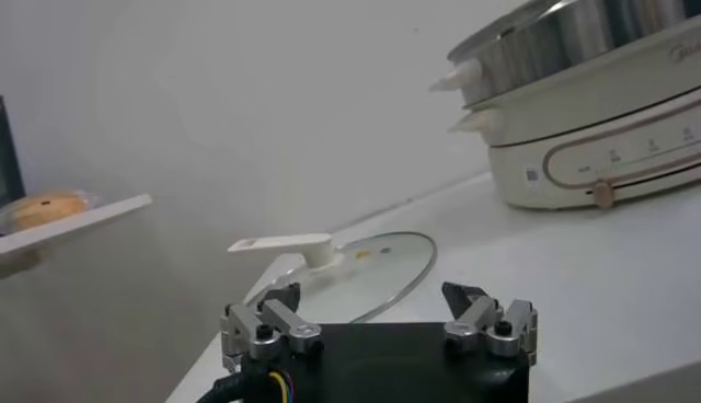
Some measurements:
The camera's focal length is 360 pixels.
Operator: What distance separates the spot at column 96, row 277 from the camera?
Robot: 88.4 centimeters
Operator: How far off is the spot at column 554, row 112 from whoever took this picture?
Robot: 36.4 centimeters
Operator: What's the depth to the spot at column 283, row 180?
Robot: 80.3 centimeters
